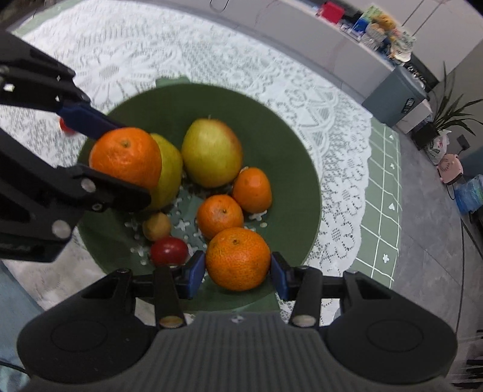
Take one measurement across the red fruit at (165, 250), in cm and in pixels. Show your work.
True span ≈ 3.3 cm
Edge pixels: (150, 251), (188, 249)
Span in pixels = √((188 − 150)² + (251 − 249)²) = 38 px
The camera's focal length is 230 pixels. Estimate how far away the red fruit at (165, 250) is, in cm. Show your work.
Depth = focal length × true span ÷ span in pixels = 230 × 3.3 ÷ 38 = 20.0 cm
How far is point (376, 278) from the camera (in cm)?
26.8
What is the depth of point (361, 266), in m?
0.268
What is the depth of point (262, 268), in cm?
13.1
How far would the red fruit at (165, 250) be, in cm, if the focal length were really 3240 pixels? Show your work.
Depth = focal length × true span ÷ span in pixels = 3240 × 3.3 ÷ 38 = 281.4 cm
